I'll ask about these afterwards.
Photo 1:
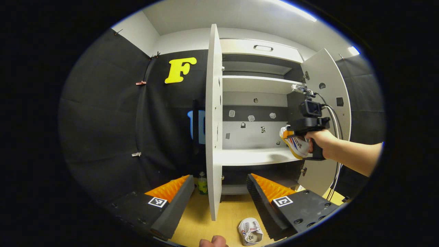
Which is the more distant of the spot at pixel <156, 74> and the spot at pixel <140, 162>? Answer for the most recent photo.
The spot at pixel <156, 74>

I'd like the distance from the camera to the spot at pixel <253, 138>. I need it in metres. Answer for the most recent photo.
0.730 m

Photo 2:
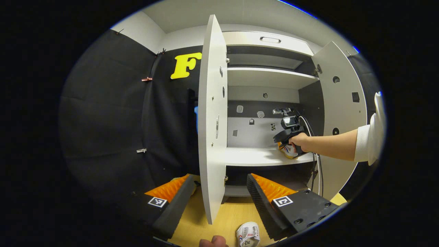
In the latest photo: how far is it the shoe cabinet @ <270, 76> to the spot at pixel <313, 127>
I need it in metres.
0.386 m

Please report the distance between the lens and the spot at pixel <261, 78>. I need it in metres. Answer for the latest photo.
0.506 m

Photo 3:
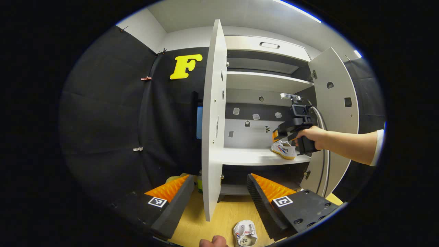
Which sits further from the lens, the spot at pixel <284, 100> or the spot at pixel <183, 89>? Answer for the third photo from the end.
The spot at pixel <183, 89>

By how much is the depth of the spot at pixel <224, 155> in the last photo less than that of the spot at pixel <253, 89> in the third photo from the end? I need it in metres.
0.111 m

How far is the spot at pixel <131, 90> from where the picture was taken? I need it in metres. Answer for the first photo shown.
0.690 m

